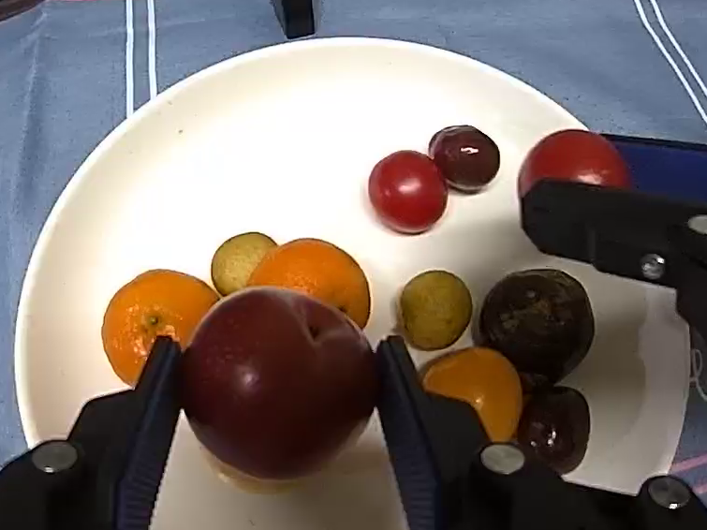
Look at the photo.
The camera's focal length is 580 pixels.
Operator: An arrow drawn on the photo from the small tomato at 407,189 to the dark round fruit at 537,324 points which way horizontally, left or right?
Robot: right
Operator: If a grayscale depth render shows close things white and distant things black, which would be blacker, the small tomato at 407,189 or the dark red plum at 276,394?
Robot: the small tomato
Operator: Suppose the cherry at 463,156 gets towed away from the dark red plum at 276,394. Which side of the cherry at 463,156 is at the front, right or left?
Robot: right
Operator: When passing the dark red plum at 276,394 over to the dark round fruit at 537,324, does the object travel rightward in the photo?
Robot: yes
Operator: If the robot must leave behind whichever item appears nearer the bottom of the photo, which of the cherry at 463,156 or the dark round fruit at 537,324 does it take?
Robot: the cherry
